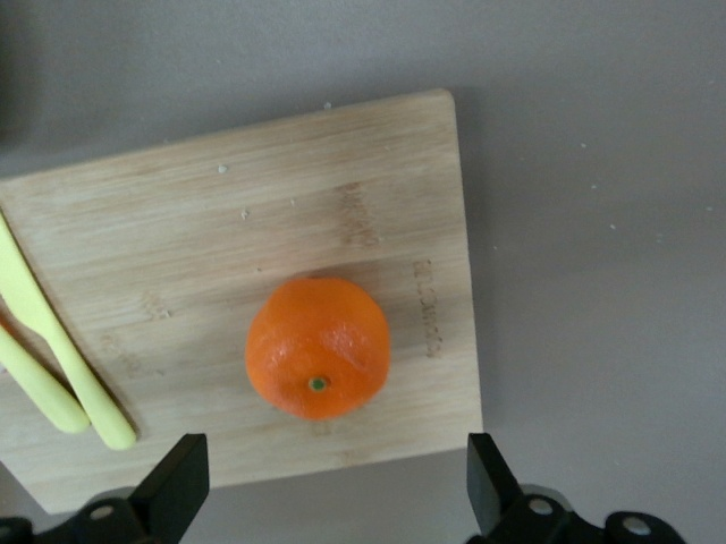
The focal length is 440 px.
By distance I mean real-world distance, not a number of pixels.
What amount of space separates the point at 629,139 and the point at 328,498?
0.321 meters

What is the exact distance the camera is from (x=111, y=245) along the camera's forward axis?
0.752 ft

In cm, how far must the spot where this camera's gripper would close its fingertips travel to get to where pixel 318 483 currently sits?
20.1

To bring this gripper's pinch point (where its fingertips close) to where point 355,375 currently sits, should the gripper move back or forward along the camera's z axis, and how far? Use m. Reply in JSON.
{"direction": "forward", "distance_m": 0.044}

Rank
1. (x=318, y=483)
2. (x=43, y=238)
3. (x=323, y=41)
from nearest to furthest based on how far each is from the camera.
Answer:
(x=323, y=41) < (x=43, y=238) < (x=318, y=483)

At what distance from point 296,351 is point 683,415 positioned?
30.4cm

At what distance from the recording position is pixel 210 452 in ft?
0.997

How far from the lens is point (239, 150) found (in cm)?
21.1

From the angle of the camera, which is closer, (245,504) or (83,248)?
(83,248)

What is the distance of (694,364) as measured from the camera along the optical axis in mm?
303

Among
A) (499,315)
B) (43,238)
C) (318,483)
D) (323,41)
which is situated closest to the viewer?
(323,41)

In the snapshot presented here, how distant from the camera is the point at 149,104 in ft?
0.693

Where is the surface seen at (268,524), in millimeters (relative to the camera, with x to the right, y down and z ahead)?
(-81, 203, 358)

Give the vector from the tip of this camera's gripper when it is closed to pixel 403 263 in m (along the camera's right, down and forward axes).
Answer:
(0.031, -0.070, 0.078)

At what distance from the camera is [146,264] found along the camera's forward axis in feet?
0.772

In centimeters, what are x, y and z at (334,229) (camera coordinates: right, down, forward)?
(-1.7, -2.5, 23.1)

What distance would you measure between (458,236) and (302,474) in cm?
21.3

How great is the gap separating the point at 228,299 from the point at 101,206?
0.259 feet

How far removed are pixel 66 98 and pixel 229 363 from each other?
0.532 feet

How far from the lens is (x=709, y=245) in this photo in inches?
10.29

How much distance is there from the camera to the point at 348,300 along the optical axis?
0.216m

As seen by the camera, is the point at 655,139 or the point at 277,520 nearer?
the point at 655,139

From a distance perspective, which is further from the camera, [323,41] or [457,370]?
[457,370]

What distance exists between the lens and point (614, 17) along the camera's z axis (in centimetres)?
20.4

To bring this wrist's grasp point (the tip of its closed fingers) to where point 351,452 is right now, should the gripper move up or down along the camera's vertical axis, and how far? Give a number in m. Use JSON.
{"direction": "down", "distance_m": 0.062}

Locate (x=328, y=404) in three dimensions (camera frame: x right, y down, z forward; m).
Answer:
(-0.019, 0.062, 0.214)

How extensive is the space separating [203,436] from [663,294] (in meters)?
0.277
